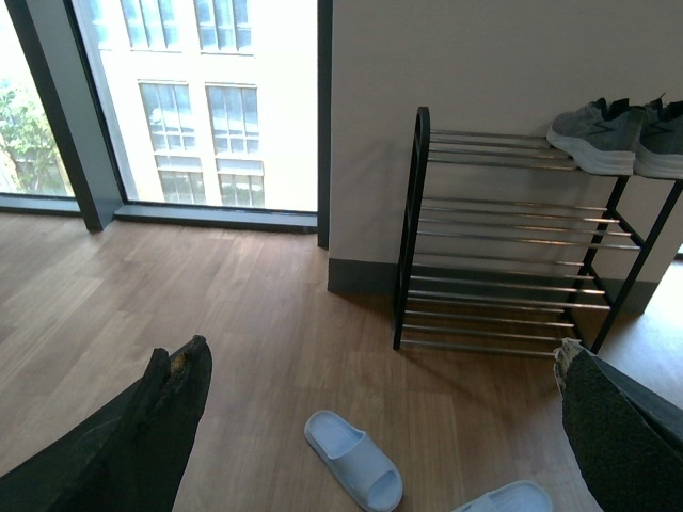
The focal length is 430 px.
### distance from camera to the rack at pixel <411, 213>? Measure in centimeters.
About 77.6 cm.

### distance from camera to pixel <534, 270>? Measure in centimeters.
About 111.8 cm.

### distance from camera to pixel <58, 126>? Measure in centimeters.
About 129.3 cm.

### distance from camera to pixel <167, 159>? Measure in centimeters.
About 148.9 cm.

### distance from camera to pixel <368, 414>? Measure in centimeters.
About 84.5 cm.

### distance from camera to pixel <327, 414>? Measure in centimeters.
About 81.8 cm.

